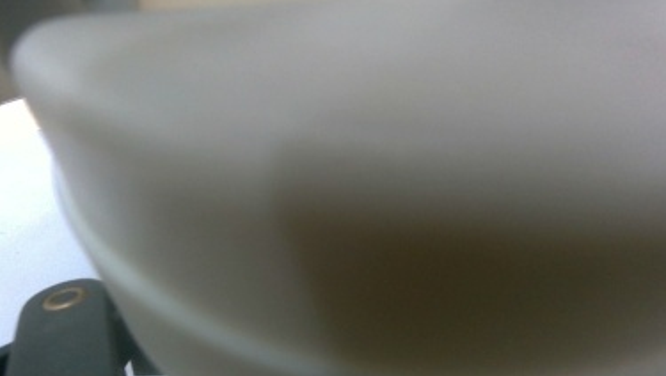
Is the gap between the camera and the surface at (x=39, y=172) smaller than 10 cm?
no
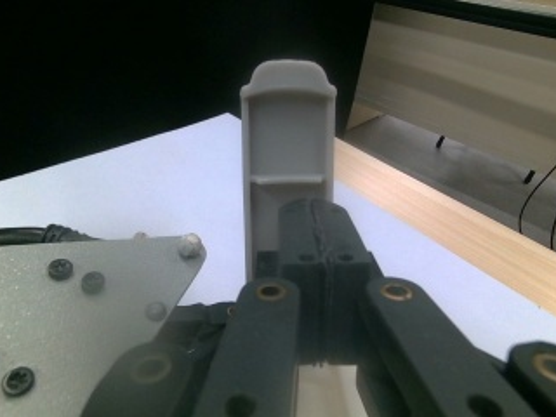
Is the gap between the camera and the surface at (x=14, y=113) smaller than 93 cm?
yes
